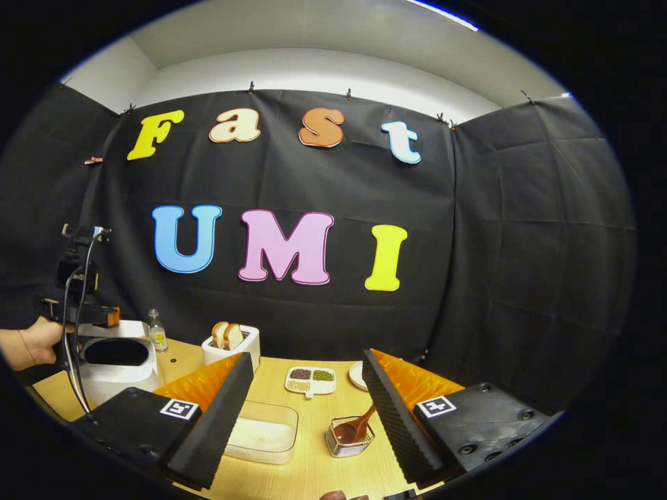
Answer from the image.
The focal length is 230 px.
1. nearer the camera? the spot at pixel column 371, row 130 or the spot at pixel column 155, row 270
The spot at pixel column 155, row 270
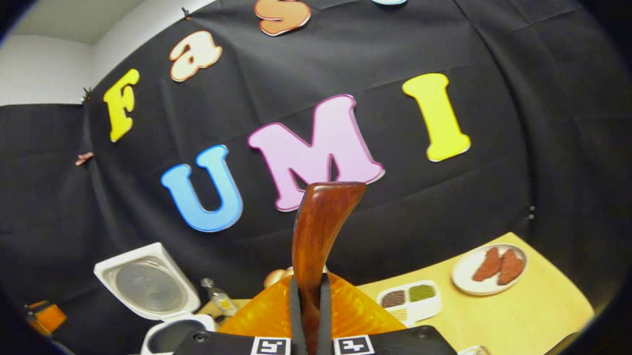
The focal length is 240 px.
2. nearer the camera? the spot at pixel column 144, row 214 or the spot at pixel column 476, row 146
The spot at pixel column 476, row 146
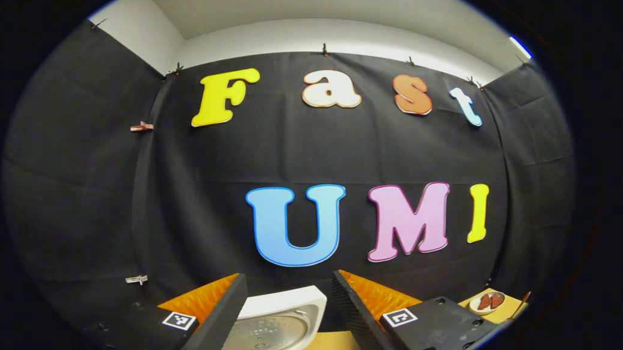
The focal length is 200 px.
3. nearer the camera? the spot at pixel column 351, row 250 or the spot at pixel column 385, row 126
The spot at pixel column 351, row 250
